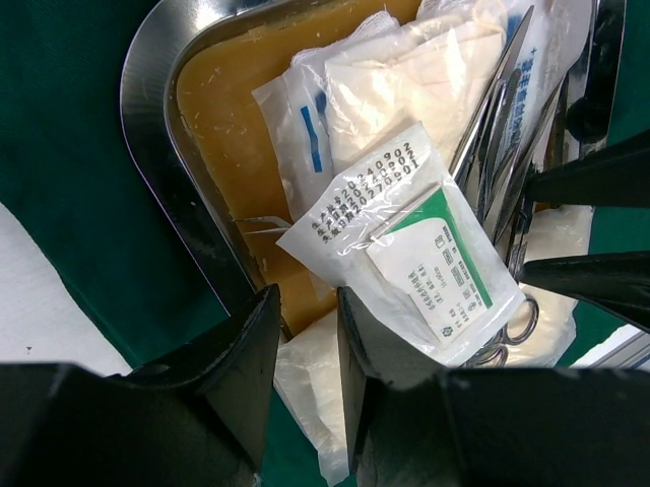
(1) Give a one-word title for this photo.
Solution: Supplies
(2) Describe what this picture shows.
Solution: Black gripper jaws are over a metal tray on green cloth, which holds a tan pad, sealed packets and metal instruments.
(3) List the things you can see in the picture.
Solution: A metal tray, a tan pad, several plastic packets, metal scissors and other metal tools, green cloth and black gripper jaws.
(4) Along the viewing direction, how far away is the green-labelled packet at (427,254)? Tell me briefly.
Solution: Roughly 0.15 m from the viewpoint.
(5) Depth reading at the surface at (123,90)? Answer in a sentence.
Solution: It's roughly 0.10 m from the lens.
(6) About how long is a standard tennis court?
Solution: A standard tennis court is about 23.8 metres (78 feet) long.
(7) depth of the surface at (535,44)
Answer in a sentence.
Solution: I'd estimate 0.14 m.
